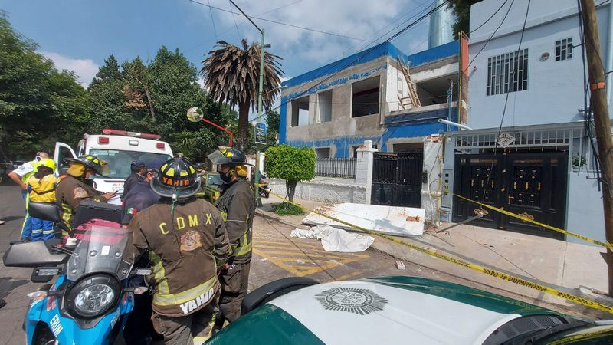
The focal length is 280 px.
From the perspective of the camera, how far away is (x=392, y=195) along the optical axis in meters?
10.3

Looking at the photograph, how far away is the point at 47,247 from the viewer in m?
2.00

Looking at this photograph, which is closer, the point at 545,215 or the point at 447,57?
the point at 545,215

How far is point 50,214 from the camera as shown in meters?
2.87

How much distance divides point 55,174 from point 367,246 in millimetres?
7072

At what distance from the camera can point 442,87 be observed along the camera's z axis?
604 inches

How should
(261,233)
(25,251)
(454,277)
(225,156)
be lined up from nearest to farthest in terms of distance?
(25,251) → (225,156) → (454,277) → (261,233)

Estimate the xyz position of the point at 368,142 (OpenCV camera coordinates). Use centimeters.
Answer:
(232, -111, 1072)

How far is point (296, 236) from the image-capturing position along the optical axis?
746 centimetres

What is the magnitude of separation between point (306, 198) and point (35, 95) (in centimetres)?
1916

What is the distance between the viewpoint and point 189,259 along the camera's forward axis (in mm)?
2016

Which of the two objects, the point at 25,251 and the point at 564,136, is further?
the point at 564,136

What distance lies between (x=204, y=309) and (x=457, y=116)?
1125cm

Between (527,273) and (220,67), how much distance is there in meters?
17.8

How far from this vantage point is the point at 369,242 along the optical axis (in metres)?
6.55

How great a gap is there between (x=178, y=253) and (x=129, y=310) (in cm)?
47

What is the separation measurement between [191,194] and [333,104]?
49.9ft

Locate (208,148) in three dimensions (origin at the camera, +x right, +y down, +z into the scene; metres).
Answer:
(-7.46, -1.84, 21.75)

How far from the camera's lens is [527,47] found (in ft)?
30.7

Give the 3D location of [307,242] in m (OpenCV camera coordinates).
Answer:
(0.03, 1.72, 6.97)

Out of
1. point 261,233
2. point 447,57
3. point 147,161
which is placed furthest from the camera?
point 447,57

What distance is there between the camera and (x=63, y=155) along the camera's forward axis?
331 inches

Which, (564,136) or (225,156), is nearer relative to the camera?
(225,156)
